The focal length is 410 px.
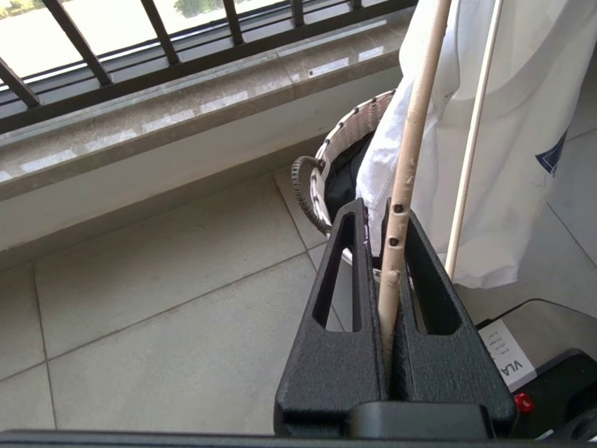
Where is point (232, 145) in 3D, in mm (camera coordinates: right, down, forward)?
(-142, -173, 912)

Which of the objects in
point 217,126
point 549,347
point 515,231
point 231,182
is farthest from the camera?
point 231,182

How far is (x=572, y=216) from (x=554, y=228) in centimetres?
5.9

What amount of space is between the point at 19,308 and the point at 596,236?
133.3 cm

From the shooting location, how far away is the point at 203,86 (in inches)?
32.58

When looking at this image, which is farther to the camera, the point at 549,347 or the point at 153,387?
the point at 153,387

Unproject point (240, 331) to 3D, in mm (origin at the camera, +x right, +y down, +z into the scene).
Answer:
(-122, 231, 889)

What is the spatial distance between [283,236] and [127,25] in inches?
20.35

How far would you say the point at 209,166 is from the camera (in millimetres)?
949

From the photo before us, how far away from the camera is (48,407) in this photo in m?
0.86

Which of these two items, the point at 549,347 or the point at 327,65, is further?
the point at 327,65

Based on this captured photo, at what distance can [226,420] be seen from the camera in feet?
2.68

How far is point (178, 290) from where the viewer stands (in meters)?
0.94

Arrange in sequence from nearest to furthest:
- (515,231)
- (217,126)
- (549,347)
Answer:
(515,231), (549,347), (217,126)

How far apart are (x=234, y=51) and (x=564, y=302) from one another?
0.88m

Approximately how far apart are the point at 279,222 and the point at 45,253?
0.54m

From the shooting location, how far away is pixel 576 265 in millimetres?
886

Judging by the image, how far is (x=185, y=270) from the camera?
0.96 meters

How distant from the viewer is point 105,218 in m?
0.96

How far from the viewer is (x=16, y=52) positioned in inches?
28.37

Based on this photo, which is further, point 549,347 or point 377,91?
point 377,91

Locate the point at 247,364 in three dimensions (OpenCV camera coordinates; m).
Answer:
(-0.104, 0.294, 0.859)

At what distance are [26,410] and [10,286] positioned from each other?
10.83 inches
